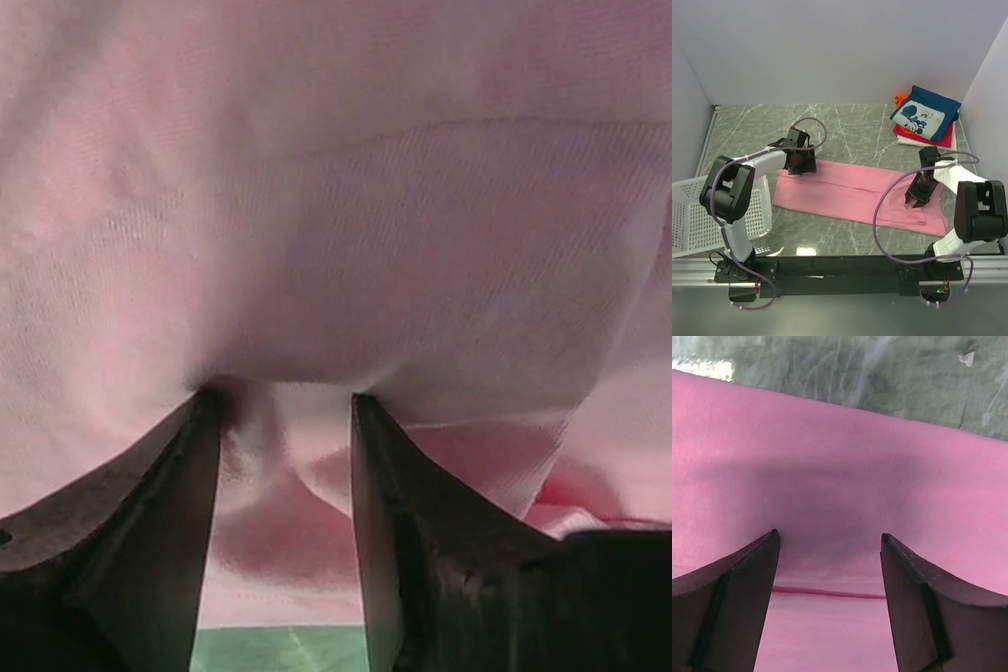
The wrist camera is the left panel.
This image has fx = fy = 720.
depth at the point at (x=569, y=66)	3.6 in
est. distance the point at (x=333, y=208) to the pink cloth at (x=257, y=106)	0.8 in
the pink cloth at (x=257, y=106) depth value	3.9 in
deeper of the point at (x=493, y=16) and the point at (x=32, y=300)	the point at (x=32, y=300)
